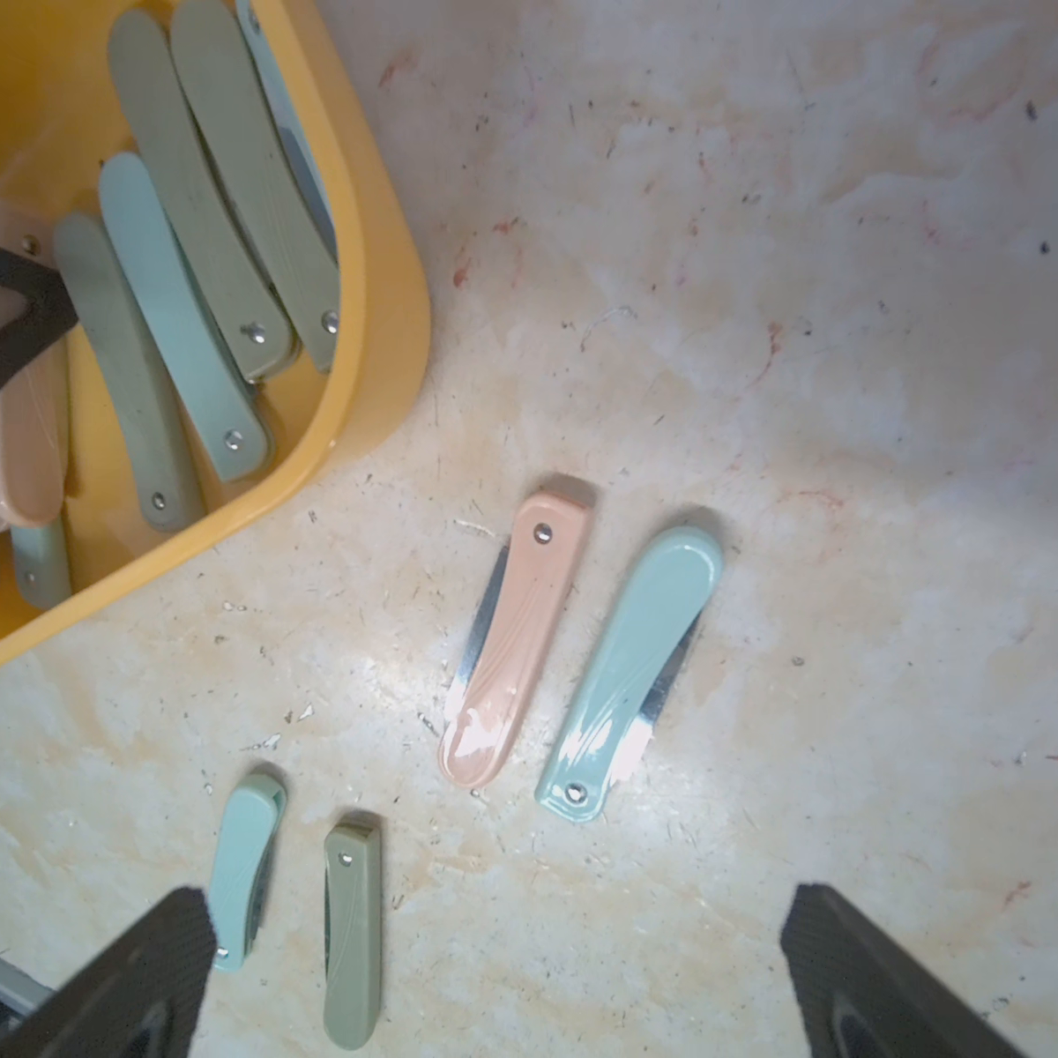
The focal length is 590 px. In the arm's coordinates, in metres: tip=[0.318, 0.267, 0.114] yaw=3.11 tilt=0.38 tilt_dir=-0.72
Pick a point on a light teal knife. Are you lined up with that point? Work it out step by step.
Light teal knife: at (642, 644)
Where the gripper would land: (596, 669)
Error right in the image ≈ 0.013 m
Error up in the image ≈ 0.009 m
Image right, in the arm's axes = (cos(yaw), sin(yaw)) = (cos(3.11), sin(3.11)) = (-1.000, 0.032)
Image up, in the arm's axes = (-sin(yaw), cos(yaw)) = (-0.032, -1.000)
Move = error right × image right + error up × image up = 0.013 × (-1.000, 0.032) + 0.009 × (-0.032, -1.000) = (-0.013, -0.009) m
New position = tip + move = (0.318, 0.267) + (-0.013, -0.009) = (0.305, 0.258) m
Length of the move = √((-0.013)² + (-0.009)²) = 0.016 m
Lined up (within 0.02 m)? 0.016 < 0.02, so yes
